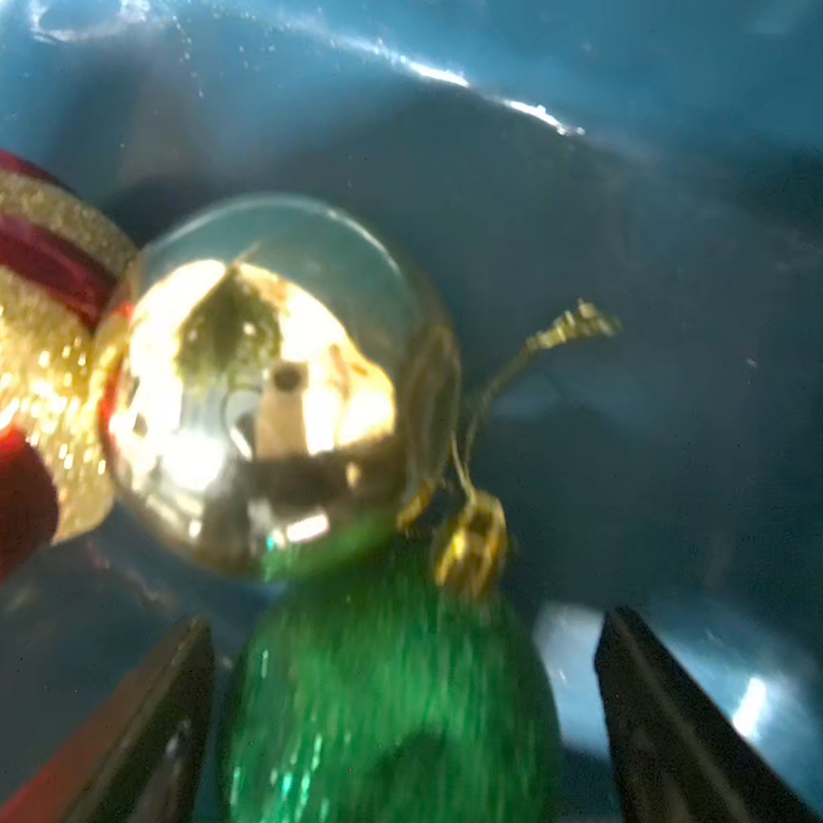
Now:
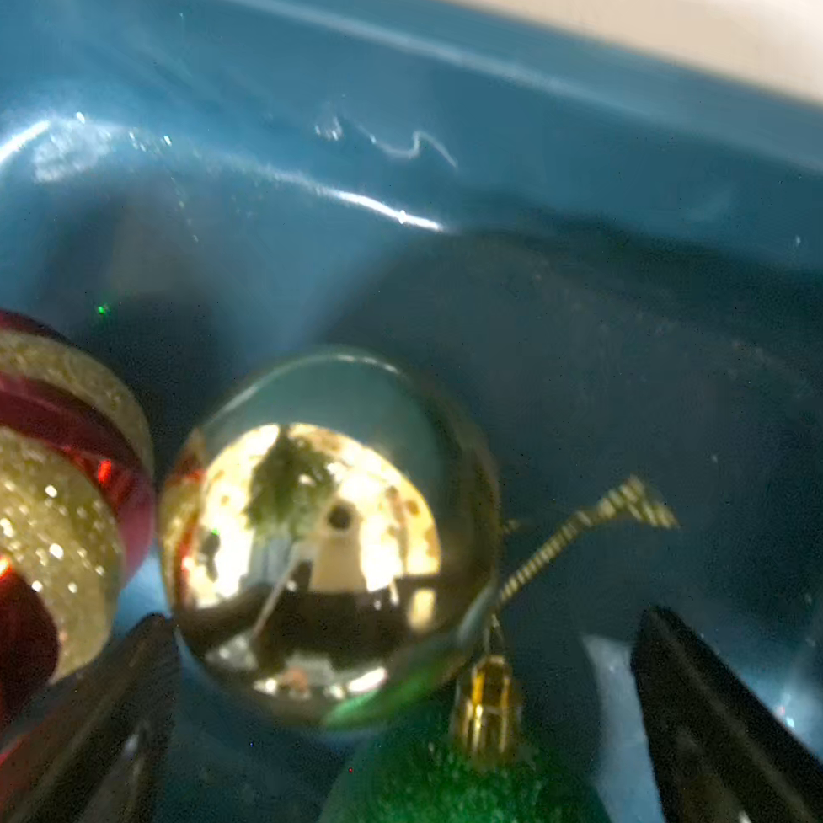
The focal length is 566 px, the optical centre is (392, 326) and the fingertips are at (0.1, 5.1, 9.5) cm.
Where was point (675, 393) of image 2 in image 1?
[714, 288]
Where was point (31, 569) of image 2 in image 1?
[28, 421]
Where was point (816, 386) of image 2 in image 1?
out of view
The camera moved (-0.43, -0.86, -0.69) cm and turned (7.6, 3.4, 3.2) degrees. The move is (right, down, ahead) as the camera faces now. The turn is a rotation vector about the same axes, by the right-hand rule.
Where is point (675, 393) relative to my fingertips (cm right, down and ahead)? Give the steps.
Match in image 1: (714, 288)
Lens distortion: small, but non-square pixels can throw off triangulation
Estimated depth ≈ 11.7 cm
Right of the camera = (x − centre x) × depth / focal length = (675 − 392) × 11.7 / 566 = 5.8 cm
Down from the camera = (y − centre y) × depth / focal length = (393 − 326) × 11.7 / 566 = 1.4 cm
Offset = (right, down, depth) − fingertips = (5.8, 1.4, 11.7) − (0.1, 5.1, 9.5) = (5.7, -3.7, 2.2) cm
If I closed now, would that point be between the fingertips? no
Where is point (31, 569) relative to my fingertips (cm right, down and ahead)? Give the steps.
Match in image 1: (28, 421)
Lens distortion: small
Corrected for the turn = (28, 421) rotated by (-7.6, -3.4, -3.2) degrees = (-27, 529)
Shift in x = -27 − 31 = -58 px
Pixels from centre = -27 − 392 = -419 px
Depth = (focal length × move right − pixels from centre × move ahead) / shift = (566 × (-0.43) − (-419) × (-0.69)) / (-58) = (-243.38 − 289.11) / (-58) = -532.49 / (-58) = 9.2 cm
Right of the camera ≈ -5.9 cm
Down from the camera ≈ 3.7 cm
Offset = (right, down, depth) − fingertips = (-5.9, 3.7, 9.2) − (0.1, 5.1, 9.5) = (-6.0, -1.4, -0.3) cm
If I closed now, would that point be between the fingertips? no
